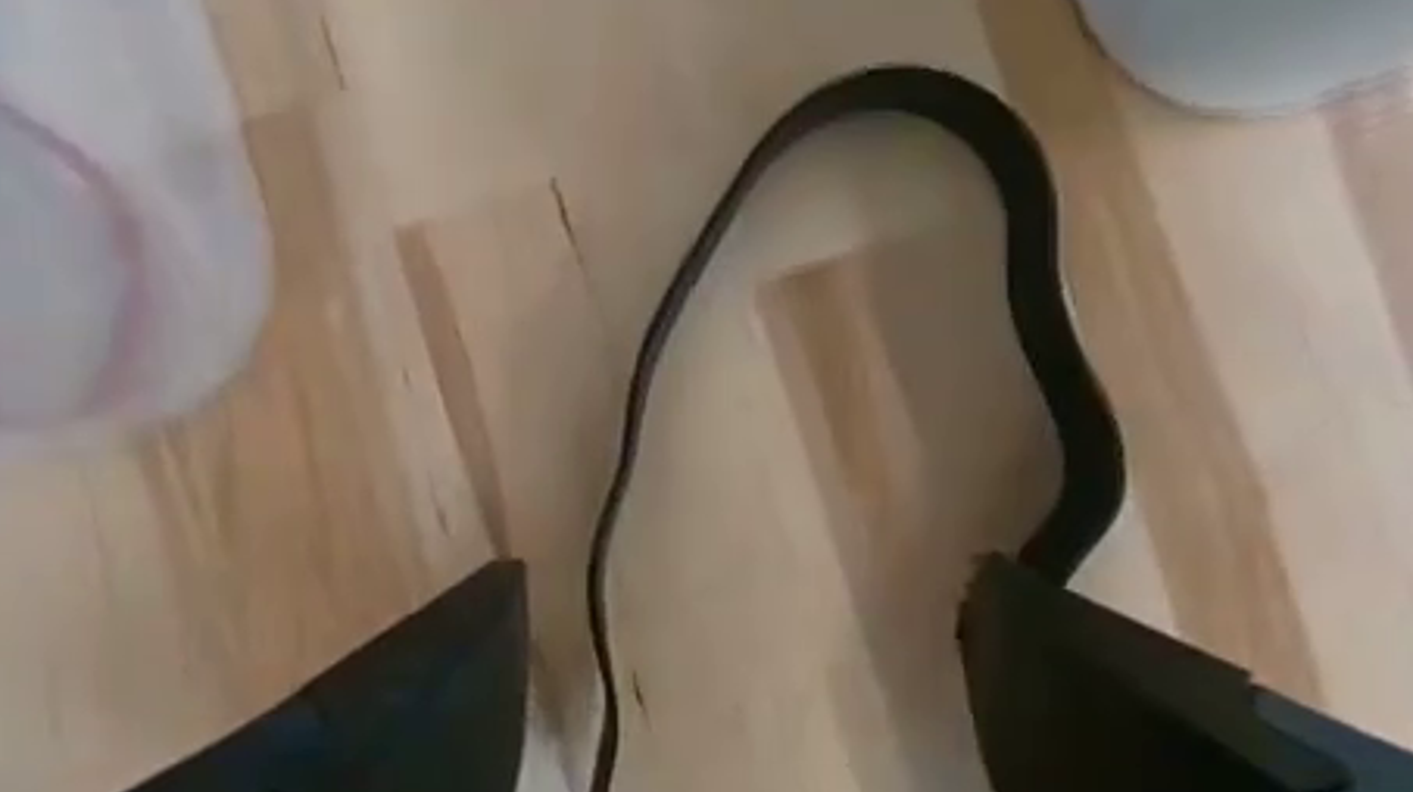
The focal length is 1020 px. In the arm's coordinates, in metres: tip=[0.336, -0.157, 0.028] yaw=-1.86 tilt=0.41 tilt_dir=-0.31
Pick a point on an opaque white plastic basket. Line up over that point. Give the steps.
Opaque white plastic basket: pixel (42, 313)
Where the gripper would land: (734, 578)
Offset right in the picture ≈ -0.099 m
Offset up in the picture ≈ 0.037 m
Picture right, in the arm's axes = (cos(yaw), sin(yaw)) = (cos(-1.86), sin(-1.86)) = (-0.285, -0.958)
Picture up, in the arm's axes = (-sin(yaw), cos(yaw)) = (0.958, -0.285)
Move = offset right × picture right + offset up × picture up = -0.099 × (-0.285, -0.958) + 0.037 × (0.958, -0.285) = (0.064, 0.084) m
Target = tip + move = (0.336, -0.157) + (0.064, 0.084) = (0.400, -0.073) m
Distance to move = √(0.064² + 0.084²) = 0.106 m
Lined up before moving (within 0.02 m)? 0.106 ≥ 0.02, so no
